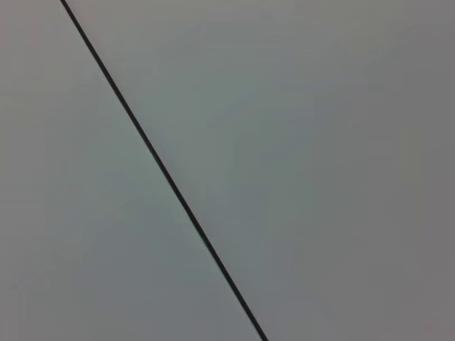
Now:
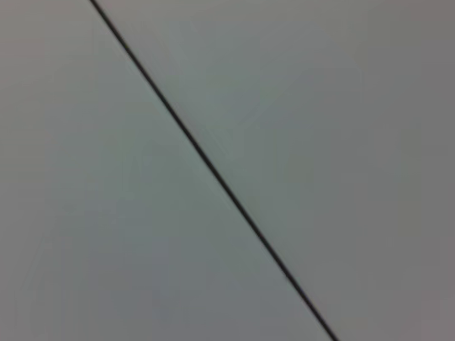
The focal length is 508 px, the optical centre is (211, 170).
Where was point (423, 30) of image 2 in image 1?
[423, 124]
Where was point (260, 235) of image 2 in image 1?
[248, 314]
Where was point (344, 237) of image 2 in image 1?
[333, 325]
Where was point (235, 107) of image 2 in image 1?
[233, 182]
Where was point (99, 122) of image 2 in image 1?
[98, 185]
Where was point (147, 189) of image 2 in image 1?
[139, 257]
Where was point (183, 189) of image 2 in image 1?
[175, 260]
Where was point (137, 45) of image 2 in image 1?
[142, 112]
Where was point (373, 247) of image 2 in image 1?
[361, 338]
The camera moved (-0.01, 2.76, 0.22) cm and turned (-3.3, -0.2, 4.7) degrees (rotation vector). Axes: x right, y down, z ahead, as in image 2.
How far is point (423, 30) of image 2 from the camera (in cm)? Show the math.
In image 1: (423, 124)
Lens distortion: small
With the camera's turn undone = (423, 124) rotated by (3.3, 0.2, -4.7) degrees = (421, 77)
Parallax in y = 77 - 30 = 47 px
Pixels from centre = 77 - 170 = -93 px
Depth = (focal length * move down - pixels from centre * move ahead) / parallax = (508 * 2.76 - (-93) * 0.22) / 47 = (1402.08 - (-20.46)) / 47 = 1422.54 / 47 = 30.3 cm
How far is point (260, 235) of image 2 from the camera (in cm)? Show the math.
In image 1: (248, 314)
Lens distortion: small
With the camera's turn undone = (248, 314) rotated by (3.3, 0.2, -4.7) degrees = (260, 279)
Parallax in y = 279 - 235 = 44 px
Pixels from centre = 279 - 170 = 109 px
Depth = (focal length * move down - pixels from centre * move ahead) / parallax = (508 * 2.76 - 109 * 0.22) / 44 = (1402.08 - 23.98) / 44 = 1378.1 / 44 = 31.3 cm
